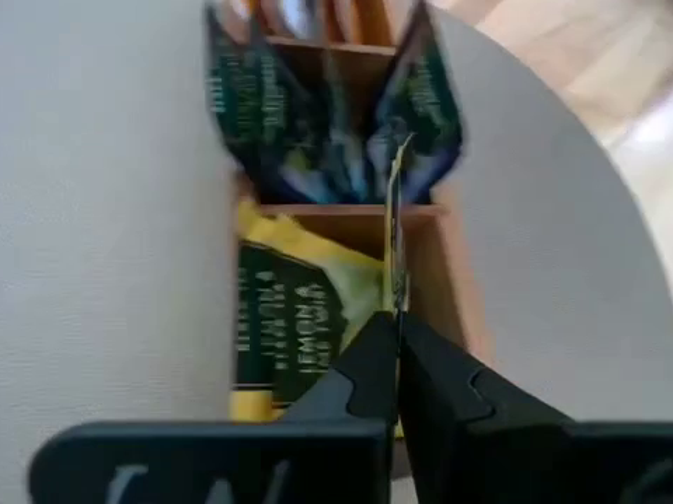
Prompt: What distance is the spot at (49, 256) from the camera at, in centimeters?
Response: Roughly 17.2 centimeters from the viewpoint.

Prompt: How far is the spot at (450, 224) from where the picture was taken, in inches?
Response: It's about 6.3 inches away.

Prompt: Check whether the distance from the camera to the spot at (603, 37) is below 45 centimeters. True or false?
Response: true

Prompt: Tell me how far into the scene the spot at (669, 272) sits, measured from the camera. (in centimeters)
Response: I'd say 24.3 centimeters.

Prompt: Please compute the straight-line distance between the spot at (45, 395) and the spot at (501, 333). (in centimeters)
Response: Roughly 17.8 centimeters in a straight line.

